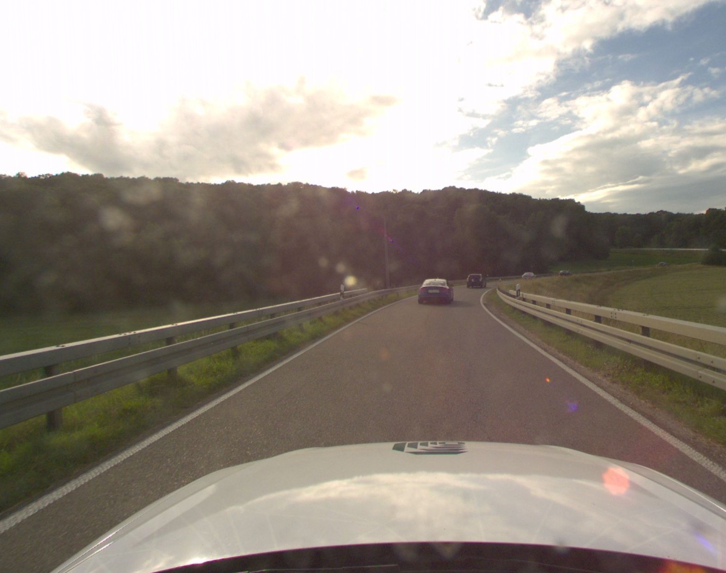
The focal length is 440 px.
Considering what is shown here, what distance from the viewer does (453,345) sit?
404 inches

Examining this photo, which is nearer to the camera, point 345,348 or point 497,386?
point 497,386

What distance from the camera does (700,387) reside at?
428 centimetres

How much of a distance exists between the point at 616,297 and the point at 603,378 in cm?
7107

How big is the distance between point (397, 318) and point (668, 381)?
11.9 metres

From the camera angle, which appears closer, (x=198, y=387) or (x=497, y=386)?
(x=497, y=386)

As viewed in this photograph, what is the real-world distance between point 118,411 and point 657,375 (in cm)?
706

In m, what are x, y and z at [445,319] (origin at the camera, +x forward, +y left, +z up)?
(16.20, -3.14, -1.20)

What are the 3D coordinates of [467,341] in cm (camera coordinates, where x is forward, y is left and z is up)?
(1074, -265, -135)

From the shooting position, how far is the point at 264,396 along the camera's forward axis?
6.55 m

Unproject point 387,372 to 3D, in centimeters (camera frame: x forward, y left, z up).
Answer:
(768, -47, -146)

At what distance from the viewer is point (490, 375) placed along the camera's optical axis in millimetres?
7053

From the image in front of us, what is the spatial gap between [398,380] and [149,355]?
3.70 m

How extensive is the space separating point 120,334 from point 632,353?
61.6 m

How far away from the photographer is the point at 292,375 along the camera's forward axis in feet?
25.9

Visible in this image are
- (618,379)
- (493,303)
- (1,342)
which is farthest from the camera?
(1,342)

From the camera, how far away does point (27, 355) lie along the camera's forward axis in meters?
45.5

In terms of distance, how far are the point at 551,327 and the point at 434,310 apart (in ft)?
28.3

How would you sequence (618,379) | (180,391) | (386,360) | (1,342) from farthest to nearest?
(1,342) → (386,360) → (180,391) → (618,379)

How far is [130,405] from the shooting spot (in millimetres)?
6280

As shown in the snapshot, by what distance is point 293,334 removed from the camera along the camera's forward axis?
1235cm

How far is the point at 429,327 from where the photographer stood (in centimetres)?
1394

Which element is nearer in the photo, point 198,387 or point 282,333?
point 198,387
